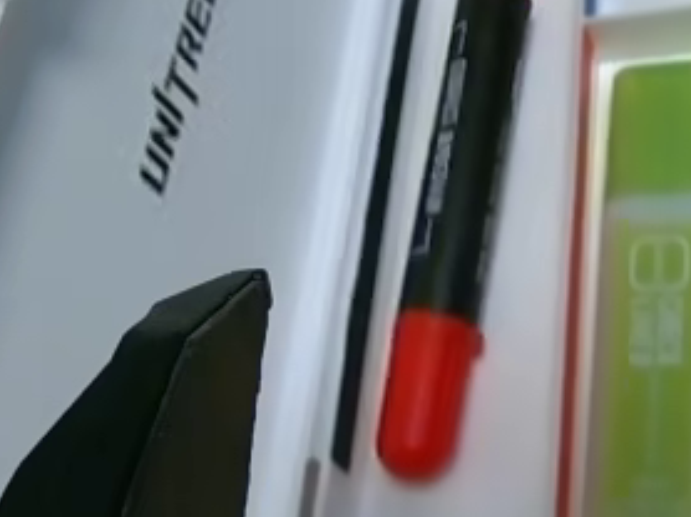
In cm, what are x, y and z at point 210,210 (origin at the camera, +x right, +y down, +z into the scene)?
(-2.6, -1.0, 19.6)

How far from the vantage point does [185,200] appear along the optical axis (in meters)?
0.192

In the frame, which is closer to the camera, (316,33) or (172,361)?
(172,361)

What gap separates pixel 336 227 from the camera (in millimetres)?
220

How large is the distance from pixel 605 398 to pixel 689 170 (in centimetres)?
4.9

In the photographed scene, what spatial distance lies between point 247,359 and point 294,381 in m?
0.086

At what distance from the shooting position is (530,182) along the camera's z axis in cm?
22.4

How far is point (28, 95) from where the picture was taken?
167 mm

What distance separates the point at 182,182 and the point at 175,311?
85 mm

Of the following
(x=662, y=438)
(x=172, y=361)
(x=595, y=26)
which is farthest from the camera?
(x=595, y=26)

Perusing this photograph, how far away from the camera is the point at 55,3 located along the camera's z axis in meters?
0.174

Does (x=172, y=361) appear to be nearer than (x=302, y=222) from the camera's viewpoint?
Yes

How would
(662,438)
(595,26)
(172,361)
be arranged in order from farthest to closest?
(595,26) > (662,438) > (172,361)

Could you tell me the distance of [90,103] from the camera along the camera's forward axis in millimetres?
178

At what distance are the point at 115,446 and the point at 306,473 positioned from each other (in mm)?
113

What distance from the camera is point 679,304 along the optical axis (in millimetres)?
181

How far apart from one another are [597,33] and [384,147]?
0.058m

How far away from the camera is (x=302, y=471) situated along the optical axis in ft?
0.645

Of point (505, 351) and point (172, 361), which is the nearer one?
point (172, 361)

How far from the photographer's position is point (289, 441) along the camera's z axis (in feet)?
0.652

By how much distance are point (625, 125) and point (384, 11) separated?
0.073m

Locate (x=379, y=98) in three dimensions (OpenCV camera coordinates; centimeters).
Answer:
(0.9, -3.9, 23.6)

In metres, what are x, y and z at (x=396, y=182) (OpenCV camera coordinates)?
(0.013, -0.018, 0.234)
